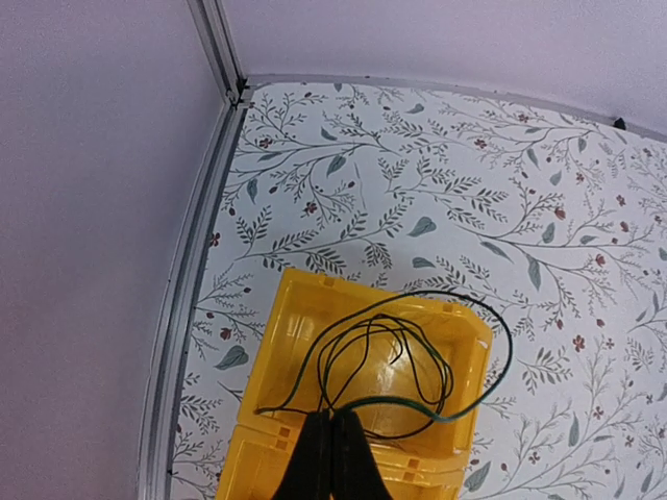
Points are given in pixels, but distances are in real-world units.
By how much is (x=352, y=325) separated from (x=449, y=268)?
11.4 centimetres

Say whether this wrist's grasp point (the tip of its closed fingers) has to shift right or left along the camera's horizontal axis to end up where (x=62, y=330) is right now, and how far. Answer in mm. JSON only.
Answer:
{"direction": "left", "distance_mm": 209}

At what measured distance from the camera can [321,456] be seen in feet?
0.23

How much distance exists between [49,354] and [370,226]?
0.31 meters

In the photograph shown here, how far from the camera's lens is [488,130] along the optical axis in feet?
1.32

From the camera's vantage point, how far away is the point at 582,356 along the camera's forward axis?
289 mm

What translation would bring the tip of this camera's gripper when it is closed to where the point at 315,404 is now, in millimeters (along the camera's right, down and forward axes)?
(-13, 87, 195)

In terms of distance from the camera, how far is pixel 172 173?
14.97 inches

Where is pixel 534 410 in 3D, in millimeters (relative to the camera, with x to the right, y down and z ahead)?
(193, 157, 274)

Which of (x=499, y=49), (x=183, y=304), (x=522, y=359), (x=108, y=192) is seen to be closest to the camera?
(x=108, y=192)

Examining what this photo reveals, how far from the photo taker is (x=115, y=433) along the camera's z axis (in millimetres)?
274

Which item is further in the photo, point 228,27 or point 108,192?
point 228,27

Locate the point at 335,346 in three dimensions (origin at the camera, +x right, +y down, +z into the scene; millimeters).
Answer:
(4, 89, 306)

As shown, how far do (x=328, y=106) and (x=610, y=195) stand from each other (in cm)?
38.7

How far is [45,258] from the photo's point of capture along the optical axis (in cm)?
20.0

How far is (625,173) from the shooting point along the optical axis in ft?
1.23

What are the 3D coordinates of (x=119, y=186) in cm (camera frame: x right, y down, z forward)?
(-19.4, -5.4, 28.5)

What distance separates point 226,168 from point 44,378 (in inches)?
11.84

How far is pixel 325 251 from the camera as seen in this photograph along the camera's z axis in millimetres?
348

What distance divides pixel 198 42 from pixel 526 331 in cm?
50.6

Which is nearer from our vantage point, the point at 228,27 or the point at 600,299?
the point at 600,299

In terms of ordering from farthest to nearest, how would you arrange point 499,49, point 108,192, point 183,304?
point 499,49 > point 183,304 > point 108,192

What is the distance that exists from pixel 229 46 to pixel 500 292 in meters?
0.45

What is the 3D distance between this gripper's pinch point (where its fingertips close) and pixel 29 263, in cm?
22.9

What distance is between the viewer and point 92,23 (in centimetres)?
20.2

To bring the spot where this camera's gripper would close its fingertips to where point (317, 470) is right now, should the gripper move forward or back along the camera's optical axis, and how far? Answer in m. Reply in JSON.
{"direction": "back", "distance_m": 0.029}

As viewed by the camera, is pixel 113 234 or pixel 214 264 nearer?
pixel 113 234
